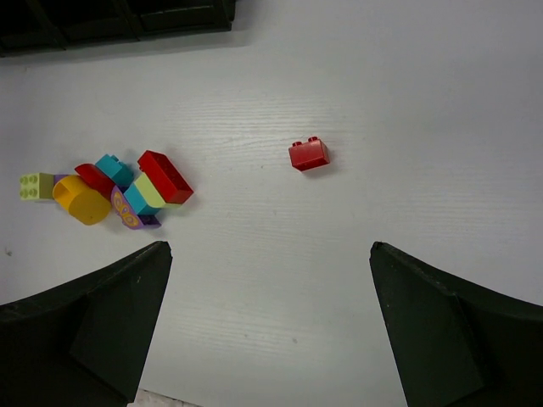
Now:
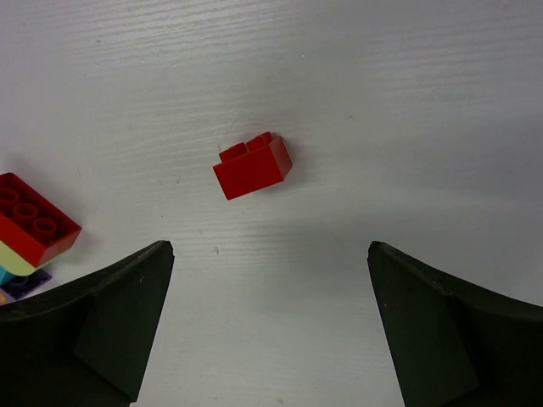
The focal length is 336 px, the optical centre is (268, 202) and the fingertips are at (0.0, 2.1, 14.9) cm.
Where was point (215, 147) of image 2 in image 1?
[288, 148]
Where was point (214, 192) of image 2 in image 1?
[282, 174]
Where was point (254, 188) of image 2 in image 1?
[310, 166]
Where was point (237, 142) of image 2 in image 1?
[302, 140]
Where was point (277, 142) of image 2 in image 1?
[323, 143]
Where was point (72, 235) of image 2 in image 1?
[189, 193]
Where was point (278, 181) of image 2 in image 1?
[325, 163]
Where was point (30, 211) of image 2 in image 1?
[171, 174]
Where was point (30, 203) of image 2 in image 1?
[171, 171]
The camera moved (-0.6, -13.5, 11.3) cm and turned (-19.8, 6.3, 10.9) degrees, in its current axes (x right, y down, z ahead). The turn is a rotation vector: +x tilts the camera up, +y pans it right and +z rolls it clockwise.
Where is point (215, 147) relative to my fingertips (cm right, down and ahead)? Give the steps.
Match in image 1: (288, 148)
Lens distortion: small
With the camera's turn undone = (288, 148) rotated by (19.8, -6.3, -10.9) degrees = (227, 17)
Parallax in y = 17 - 147 = -130 px
Pixels from centre = 17 - 202 = -185 px
Depth = (focal length · move down - pixels from centre · move ahead) / parallax = (336 · (-13.5) - (-185) · 11.3) / (-130) = (-4536 - (-2090.5)) / (-130) = -2445.5 / (-130) = 18.8 cm
Right of the camera = (x - centre x) · depth / focal length = (215 - 268) · 18.8 / 336 = -3.0 cm
Down from the camera = (y - centre y) · depth / focal length = (147 - 202) · 18.8 / 336 = -3.1 cm
Offset = (right, down, depth) - fingertips = (-3.0, -3.1, 18.8) - (0.0, 2.1, 14.9) = (-3.0, -5.2, 3.9) cm
Between the fingers? no
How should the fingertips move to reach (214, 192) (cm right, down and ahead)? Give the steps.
Match in image 1: (282, 174)
Lens distortion: small
With the camera's turn undone = (282, 174) rotated by (19.8, -6.3, -10.9) degrees = (226, 50)
Parallax in y = 50 - 192 = -142 px
Pixels from centre = 50 - 202 = -152 px
Depth = (focal length · move down - pixels from centre · move ahead) / parallax = (336 · (-13.5) - (-152) · 11.3) / (-142) = (-4536 - (-1717.6)) / (-142) = -2818.4 / (-142) = 19.8 cm
Right of the camera = (x - centre x) · depth / focal length = (214 - 268) · 19.8 / 336 = -3.2 cm
Down from the camera = (y - centre y) · depth / focal length = (192 - 202) · 19.8 / 336 = -0.6 cm
Offset = (right, down, depth) - fingertips = (-3.2, -0.6, 19.8) - (0.0, 2.1, 14.9) = (-3.2, -2.7, 4.9) cm
Between the fingers? no
